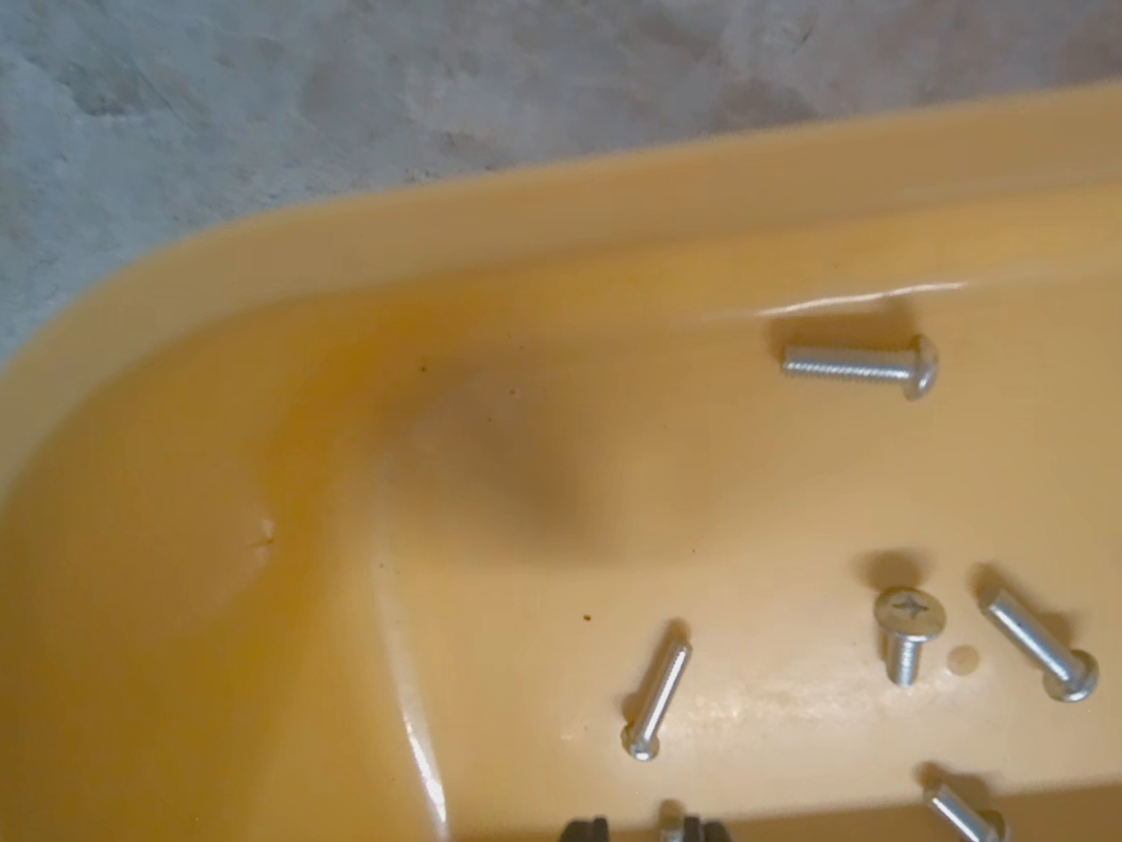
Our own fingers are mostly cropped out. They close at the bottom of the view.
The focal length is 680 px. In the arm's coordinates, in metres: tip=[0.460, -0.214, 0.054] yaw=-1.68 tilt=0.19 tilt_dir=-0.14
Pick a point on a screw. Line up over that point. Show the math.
Screw: at (910, 366)
Where the gripper would land: (654, 697)
Error right in the image ≈ 0.039 m
Error up in the image ≈ 0.058 m
Image right, in the arm's axes = (cos(yaw), sin(yaw)) = (cos(-1.68), sin(-1.68)) = (-0.109, -0.994)
Image up, in the arm's axes = (-sin(yaw), cos(yaw)) = (0.994, -0.109)
Move = error right * image right + error up * image up = 0.039 * (-0.109, -0.994) + 0.058 * (0.994, -0.109) = (0.053, -0.045) m
New position = tip + move = (0.460, -0.214) + (0.053, -0.045) = (0.513, -0.259) m
Length of the move = sqrt(0.053^2 + (-0.045)^2) = 0.070 m
Lined up to begin with (within 0.02 m)? 0.070 >= 0.02, so no
